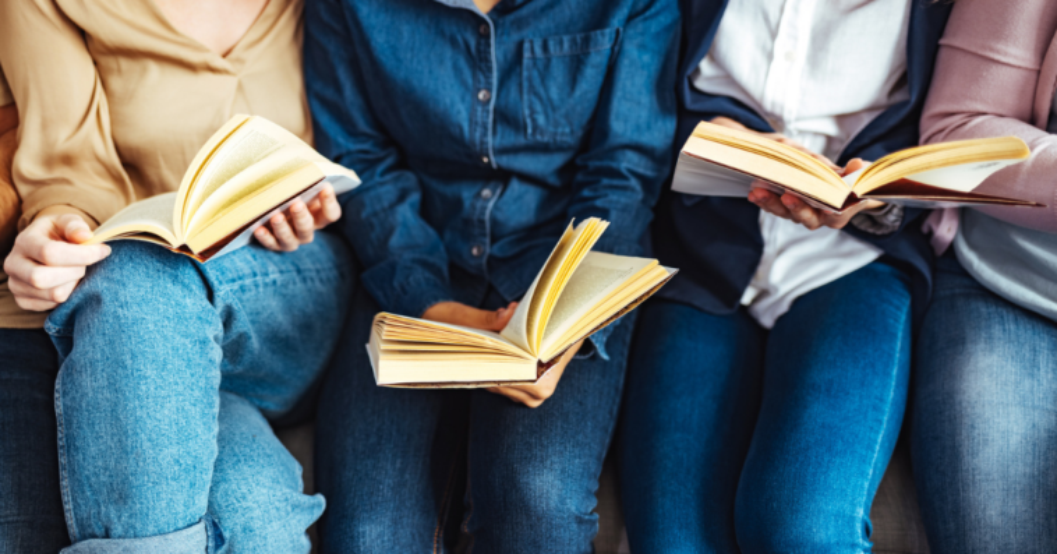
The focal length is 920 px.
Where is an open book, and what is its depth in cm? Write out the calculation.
Pixel: (834, 191)
Edge pixels: (675, 166), (1038, 205)
Span in the image = sqrt((1038 - 675)**2 + (205 - 166)**2) = 365 px
Physical span ~ 27.0 cm
Distance from the camera = focal length * physical span / span in the image = 920 * 27.0 / 365 = 68.1 cm
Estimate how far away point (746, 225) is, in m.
0.88
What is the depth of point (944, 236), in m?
0.85
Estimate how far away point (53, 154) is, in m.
0.86
